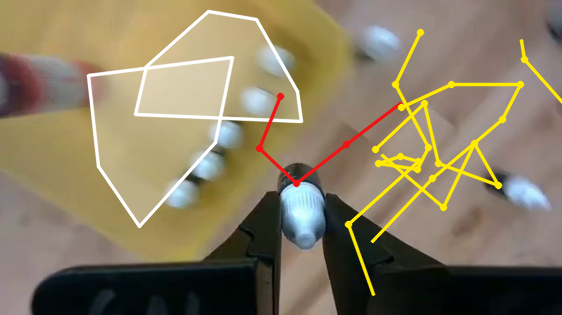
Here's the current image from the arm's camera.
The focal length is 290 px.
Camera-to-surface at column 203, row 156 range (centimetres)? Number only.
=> 19.1
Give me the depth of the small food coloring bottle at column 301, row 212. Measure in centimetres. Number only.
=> 9.5
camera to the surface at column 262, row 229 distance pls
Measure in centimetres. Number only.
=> 7.5
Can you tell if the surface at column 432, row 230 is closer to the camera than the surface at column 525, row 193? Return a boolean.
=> False
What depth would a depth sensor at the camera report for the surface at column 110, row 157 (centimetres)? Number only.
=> 23.1
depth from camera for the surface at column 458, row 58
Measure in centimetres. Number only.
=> 21.9
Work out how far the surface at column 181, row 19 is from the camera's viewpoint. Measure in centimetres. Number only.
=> 20.7
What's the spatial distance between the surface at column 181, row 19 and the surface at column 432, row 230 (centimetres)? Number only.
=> 27.3
